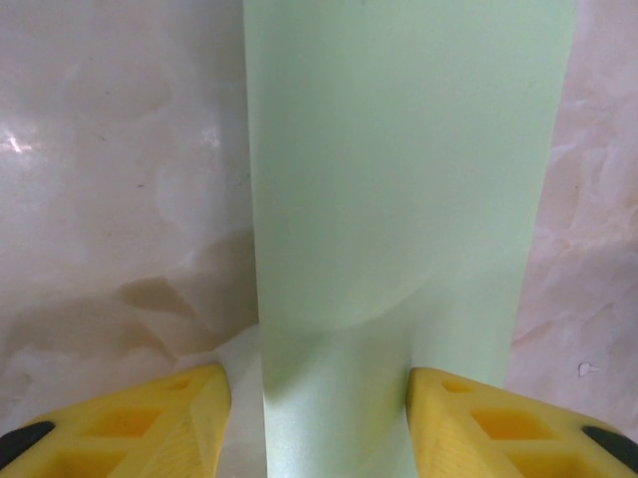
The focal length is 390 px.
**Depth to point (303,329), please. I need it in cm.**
Roughly 8.9 centimetres

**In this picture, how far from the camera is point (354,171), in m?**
Roughly 0.083 metres

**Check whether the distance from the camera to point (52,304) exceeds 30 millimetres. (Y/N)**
Y

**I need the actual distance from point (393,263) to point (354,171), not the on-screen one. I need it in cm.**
Roughly 2.5 centimetres

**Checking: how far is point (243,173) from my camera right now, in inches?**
Roughly 3.1 inches

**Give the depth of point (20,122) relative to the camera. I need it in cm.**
Roughly 6.2 centimetres

